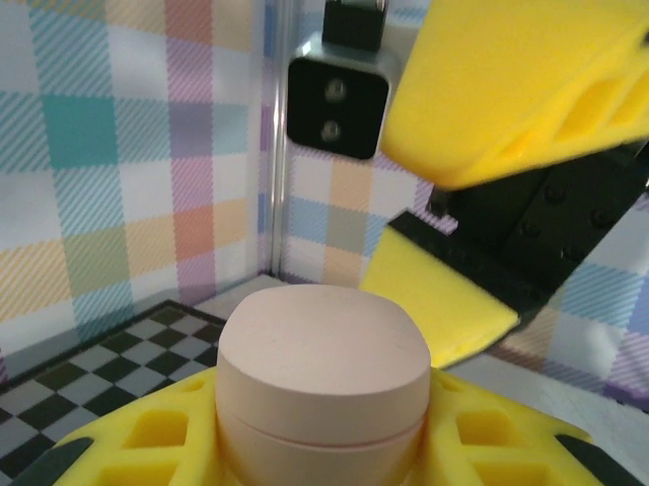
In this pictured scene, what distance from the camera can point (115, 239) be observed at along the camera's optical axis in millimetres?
578

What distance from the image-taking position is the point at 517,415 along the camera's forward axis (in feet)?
0.208

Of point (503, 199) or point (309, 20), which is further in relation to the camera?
point (309, 20)

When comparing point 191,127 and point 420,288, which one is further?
point 191,127

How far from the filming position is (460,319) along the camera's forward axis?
12.9cm

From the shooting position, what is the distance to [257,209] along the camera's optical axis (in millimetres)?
841

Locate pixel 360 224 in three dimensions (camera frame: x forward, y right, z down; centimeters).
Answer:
(78.8, 8.2, -4.0)

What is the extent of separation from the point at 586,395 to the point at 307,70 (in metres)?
0.619

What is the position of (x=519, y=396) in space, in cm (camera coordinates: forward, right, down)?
(54.1, 27.5, 20.9)

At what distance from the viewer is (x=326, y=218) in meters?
0.827

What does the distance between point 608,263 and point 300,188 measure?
1.817 feet

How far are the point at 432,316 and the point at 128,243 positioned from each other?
1.870ft

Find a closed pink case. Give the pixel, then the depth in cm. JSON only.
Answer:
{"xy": [322, 375], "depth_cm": 5.8}

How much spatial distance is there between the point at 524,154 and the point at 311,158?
0.765 metres

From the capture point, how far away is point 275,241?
88.1 cm

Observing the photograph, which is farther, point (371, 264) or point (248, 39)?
point (248, 39)

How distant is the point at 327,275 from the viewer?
861mm

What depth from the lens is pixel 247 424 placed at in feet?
0.192
